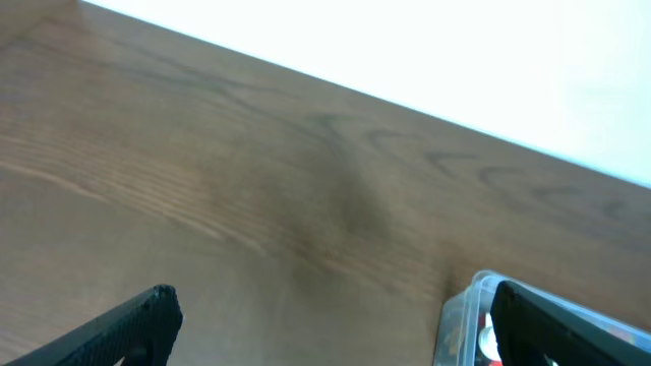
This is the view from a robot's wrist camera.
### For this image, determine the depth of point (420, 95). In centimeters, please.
59.5 cm

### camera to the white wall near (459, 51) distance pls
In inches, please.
20.2 in

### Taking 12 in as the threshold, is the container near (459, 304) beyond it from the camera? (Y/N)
Y

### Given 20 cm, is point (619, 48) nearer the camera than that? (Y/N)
N

